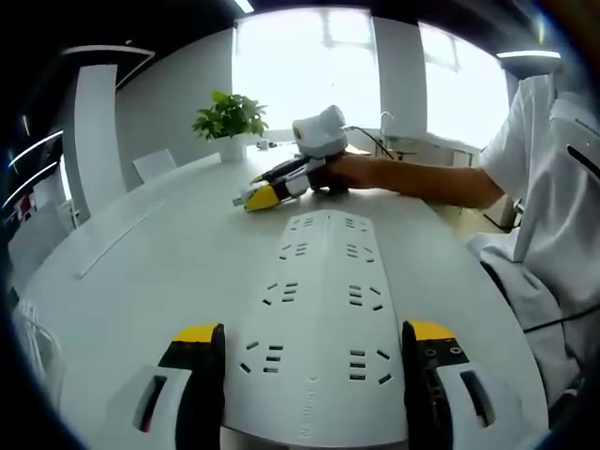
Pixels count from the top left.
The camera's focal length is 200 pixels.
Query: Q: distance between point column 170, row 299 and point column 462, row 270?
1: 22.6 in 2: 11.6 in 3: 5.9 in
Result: 2
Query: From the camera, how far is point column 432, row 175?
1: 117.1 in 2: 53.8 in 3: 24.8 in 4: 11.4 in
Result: 4
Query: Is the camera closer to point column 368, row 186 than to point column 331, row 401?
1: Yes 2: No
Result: 2
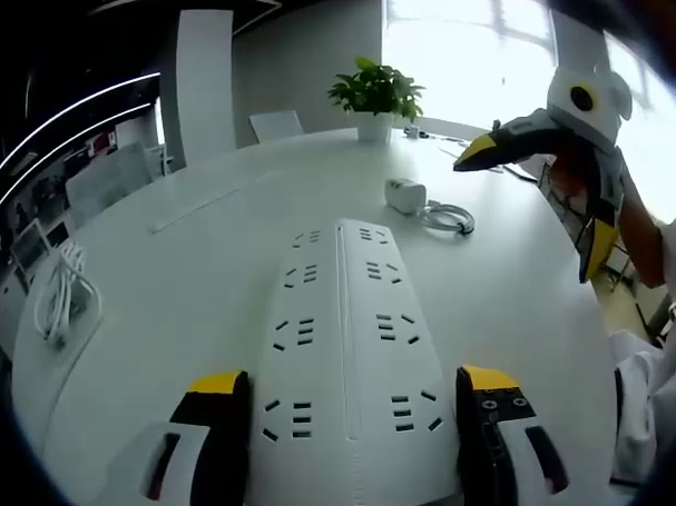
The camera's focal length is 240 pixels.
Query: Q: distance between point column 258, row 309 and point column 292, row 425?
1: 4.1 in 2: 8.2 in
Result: 1
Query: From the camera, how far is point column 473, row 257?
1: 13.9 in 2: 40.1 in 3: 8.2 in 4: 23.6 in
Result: 3
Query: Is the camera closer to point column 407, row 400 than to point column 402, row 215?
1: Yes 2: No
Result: 1
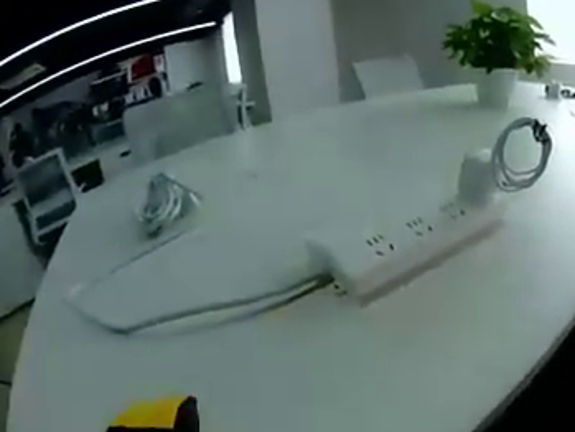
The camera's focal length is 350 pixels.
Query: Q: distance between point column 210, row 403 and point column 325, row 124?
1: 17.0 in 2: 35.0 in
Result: 2
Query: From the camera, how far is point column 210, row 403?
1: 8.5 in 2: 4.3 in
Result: 1
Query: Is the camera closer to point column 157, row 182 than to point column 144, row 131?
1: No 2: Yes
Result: 2
